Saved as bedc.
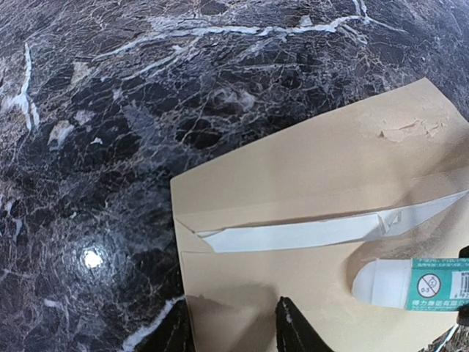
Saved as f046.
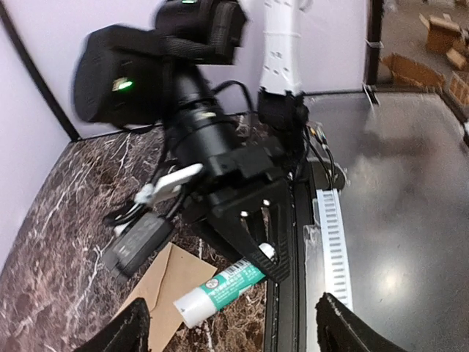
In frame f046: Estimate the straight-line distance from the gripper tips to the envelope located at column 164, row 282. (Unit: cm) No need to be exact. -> Around 33 cm
